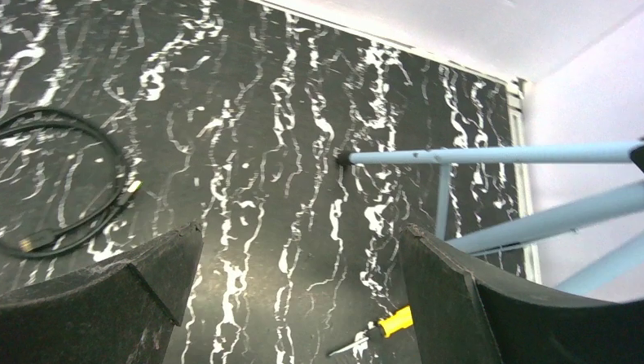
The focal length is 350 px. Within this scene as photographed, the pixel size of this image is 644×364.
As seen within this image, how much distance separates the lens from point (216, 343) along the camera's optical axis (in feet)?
1.14

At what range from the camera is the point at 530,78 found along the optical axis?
0.64m

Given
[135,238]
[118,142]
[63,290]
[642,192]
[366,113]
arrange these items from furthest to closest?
[366,113], [118,142], [135,238], [642,192], [63,290]

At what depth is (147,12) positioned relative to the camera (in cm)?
45.3

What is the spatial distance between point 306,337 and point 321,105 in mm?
295

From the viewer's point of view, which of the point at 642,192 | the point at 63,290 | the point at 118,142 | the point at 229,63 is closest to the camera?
the point at 63,290

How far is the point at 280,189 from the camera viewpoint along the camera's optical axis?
0.43 meters

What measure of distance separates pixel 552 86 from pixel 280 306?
57.8 cm

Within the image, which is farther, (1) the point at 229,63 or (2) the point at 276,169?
(1) the point at 229,63

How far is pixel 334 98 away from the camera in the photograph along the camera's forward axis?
0.50 meters

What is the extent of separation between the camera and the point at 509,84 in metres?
0.65

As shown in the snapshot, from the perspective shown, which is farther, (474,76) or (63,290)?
(474,76)

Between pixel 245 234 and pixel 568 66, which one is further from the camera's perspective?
pixel 568 66

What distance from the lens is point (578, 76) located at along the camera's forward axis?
1.856ft

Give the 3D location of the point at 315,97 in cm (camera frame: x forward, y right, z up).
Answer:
(48.9, -1.0, 11.6)

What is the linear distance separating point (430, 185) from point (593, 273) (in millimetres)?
283

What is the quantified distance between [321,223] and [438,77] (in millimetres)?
327

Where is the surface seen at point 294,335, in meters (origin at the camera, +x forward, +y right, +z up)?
(0.373, -0.029, -0.165)

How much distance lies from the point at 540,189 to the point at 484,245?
300mm

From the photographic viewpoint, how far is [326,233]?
425 millimetres

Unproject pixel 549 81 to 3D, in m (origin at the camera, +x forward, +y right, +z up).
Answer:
(0.616, 0.394, 0.173)

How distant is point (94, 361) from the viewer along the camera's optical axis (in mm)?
75

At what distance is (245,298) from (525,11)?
0.56m
